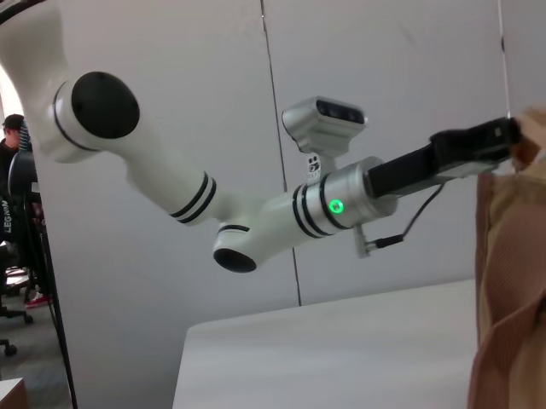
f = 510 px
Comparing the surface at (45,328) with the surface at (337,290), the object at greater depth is the surface at (45,328).
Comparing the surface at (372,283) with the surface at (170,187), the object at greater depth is the surface at (372,283).
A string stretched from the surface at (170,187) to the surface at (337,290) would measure 45.6 cm.
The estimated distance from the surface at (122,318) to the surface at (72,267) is 11.4 cm.
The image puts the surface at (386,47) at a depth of 86.1 cm.
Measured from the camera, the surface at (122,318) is 84.6 cm away.
